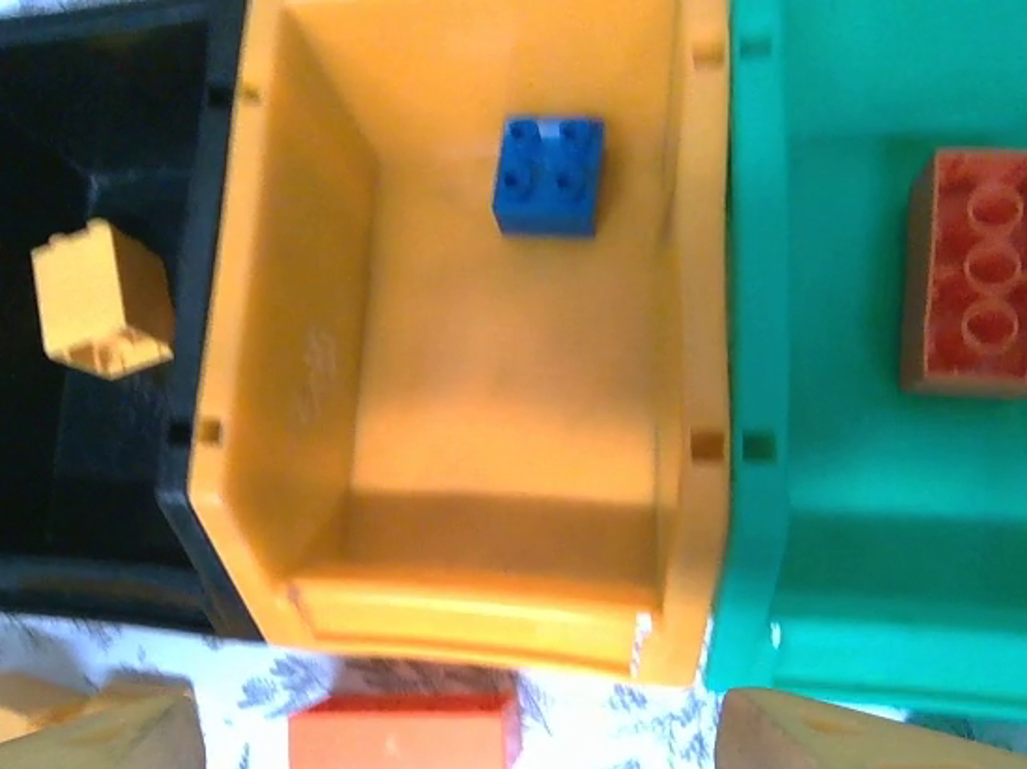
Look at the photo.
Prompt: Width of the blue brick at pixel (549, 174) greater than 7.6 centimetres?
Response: Nope.

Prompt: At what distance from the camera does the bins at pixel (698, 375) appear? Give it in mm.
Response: 151 millimetres.

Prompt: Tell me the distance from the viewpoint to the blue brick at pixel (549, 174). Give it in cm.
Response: 22.3 centimetres.

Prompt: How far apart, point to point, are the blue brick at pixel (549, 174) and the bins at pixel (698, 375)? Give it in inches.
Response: 4.0 inches.

